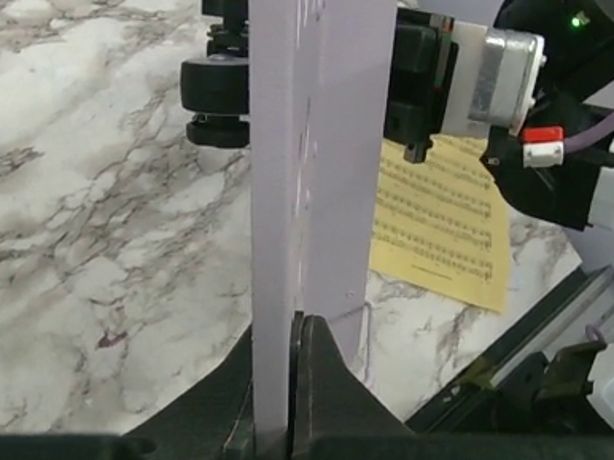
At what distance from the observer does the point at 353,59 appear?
1.025ft

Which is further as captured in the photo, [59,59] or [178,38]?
[178,38]

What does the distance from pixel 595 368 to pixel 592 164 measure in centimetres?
23.7

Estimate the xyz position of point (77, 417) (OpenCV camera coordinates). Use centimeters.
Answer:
(-17.5, 14.3, 47.1)

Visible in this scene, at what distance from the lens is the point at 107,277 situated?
0.52 meters

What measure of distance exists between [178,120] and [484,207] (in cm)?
38.4

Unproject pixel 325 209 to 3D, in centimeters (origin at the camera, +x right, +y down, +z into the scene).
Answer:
(1.0, -1.1, 33.4)

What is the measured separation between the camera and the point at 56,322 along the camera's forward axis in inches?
19.29

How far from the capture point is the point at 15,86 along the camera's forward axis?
1.792 ft

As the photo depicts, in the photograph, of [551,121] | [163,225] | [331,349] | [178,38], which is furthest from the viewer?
[178,38]

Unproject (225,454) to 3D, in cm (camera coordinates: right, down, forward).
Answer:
(-0.9, 2.5, 6.9)

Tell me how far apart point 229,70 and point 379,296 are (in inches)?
14.05

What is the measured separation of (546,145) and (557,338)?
449 millimetres

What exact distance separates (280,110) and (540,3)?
0.31 metres

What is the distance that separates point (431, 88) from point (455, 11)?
0.59 metres

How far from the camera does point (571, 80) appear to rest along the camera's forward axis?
0.36m

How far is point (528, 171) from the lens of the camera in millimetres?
395

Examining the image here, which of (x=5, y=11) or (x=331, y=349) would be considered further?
(x=5, y=11)

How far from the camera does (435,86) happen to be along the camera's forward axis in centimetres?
32.6

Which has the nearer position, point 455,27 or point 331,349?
point 331,349

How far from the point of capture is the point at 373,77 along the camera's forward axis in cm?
31.9

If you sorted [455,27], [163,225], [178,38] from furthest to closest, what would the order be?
[178,38] > [163,225] > [455,27]

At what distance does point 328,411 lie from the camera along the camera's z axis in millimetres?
86
